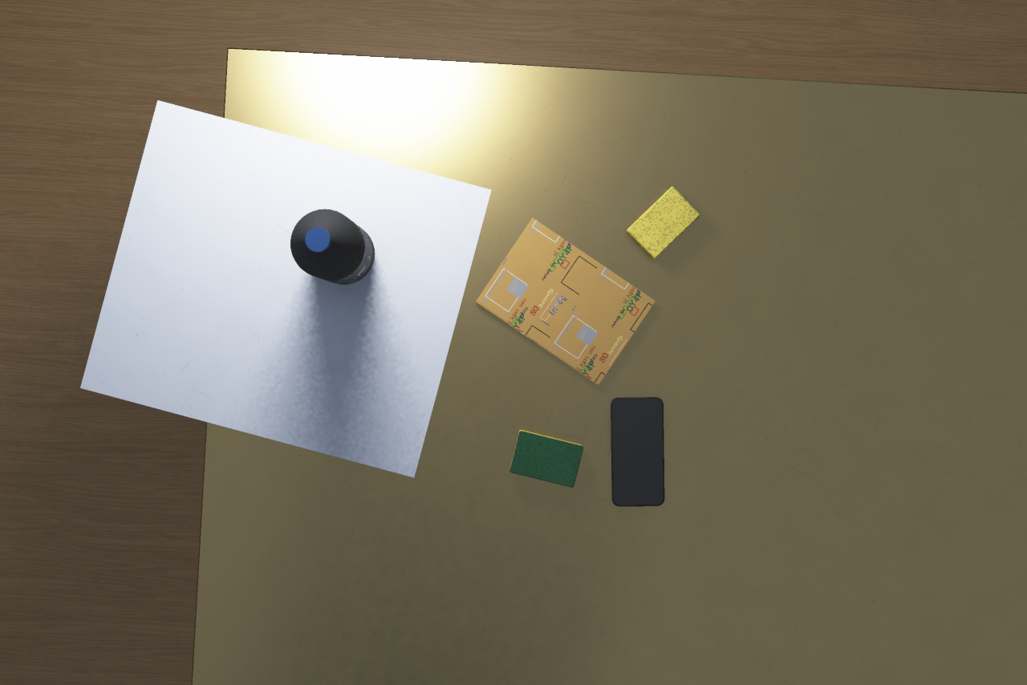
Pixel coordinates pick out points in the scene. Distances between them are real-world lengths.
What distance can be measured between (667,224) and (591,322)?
17.5cm

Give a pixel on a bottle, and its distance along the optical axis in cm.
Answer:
[332, 247], 201.5 cm

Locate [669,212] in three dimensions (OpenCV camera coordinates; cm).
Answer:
(21.8, -18.1, 226.7)

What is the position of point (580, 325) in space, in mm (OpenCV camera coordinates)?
(94, -24, 2286)

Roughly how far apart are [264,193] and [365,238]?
21.1 cm

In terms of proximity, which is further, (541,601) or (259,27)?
(259,27)

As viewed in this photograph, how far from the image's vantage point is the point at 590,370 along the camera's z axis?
2.286 m

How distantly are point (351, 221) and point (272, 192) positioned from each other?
10.88 inches

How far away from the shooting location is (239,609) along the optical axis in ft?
7.536

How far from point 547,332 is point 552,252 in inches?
4.46

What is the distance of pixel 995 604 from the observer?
2.297 metres

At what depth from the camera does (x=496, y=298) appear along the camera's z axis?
7.500 feet

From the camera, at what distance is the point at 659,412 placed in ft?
7.510

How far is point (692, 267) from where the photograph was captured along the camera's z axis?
229.8cm

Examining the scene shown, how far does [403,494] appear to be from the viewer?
90.44 inches

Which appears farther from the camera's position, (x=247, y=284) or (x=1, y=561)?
(x=1, y=561)

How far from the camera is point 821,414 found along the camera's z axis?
2297 mm
